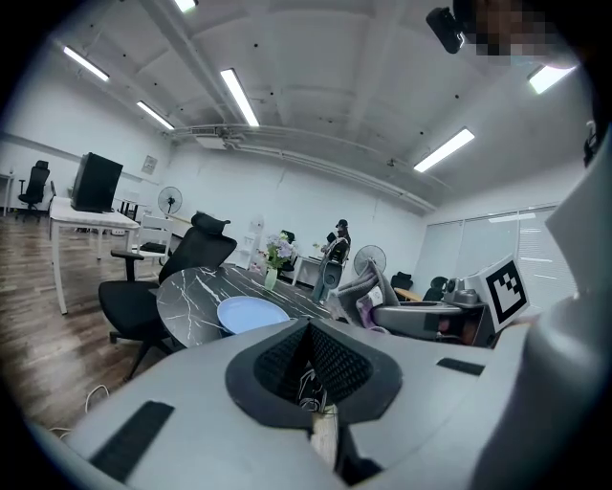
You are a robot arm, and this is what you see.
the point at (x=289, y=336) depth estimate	3.4 inches
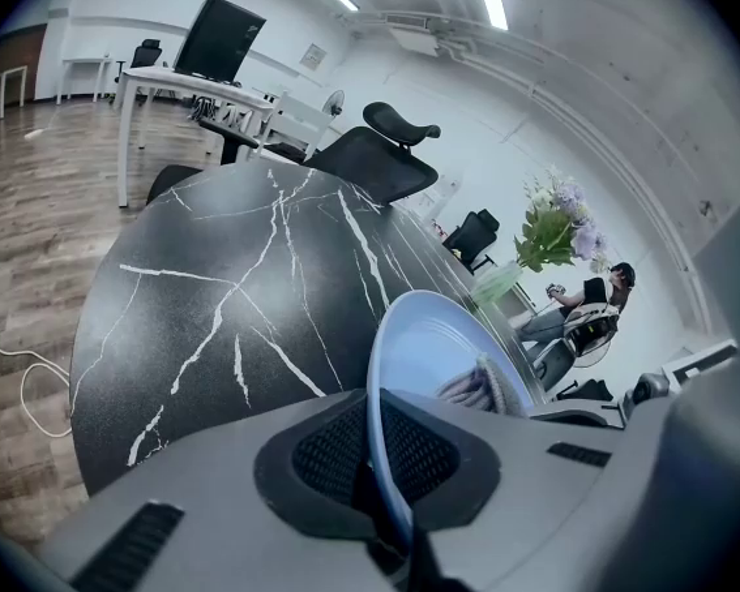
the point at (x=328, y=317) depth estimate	5.6 inches
